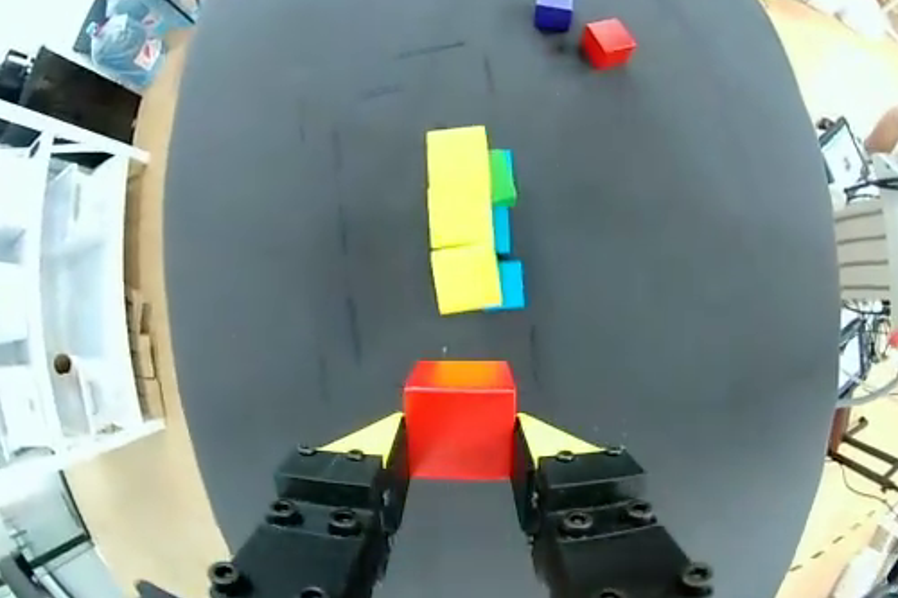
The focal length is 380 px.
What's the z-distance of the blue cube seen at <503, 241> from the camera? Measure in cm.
24.0 cm

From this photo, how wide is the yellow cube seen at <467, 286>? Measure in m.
0.030 m

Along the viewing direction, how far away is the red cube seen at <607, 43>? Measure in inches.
9.2 in

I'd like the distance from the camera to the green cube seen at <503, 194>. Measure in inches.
8.3 in

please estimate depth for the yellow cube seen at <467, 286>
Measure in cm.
18.1 cm

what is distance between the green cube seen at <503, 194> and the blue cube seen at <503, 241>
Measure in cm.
3.8 cm

